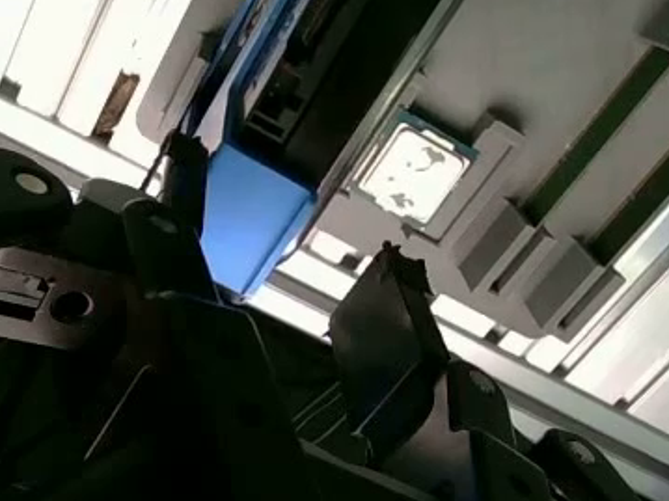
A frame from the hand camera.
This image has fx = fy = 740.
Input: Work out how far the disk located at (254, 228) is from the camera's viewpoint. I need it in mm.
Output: 142 mm
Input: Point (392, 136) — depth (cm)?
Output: 28.6 cm
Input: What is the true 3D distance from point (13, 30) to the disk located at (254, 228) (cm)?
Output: 18.4 cm
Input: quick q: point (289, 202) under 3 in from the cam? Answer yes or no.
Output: no
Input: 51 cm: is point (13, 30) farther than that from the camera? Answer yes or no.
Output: no
